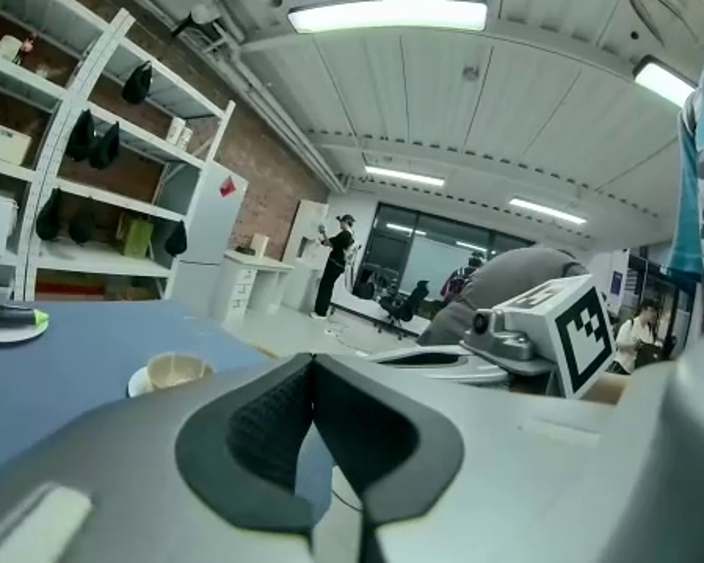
Q1. What's the camera's distance to point 209,226? Tell me briefly.
A1. Estimated at 1.6 metres.

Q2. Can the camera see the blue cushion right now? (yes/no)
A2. No.

Q3. Find the real distance, not the image one, between the white saucer at 140,381 and point 449,130. Answer in a sentence.
A3. My estimate is 3.2 metres.

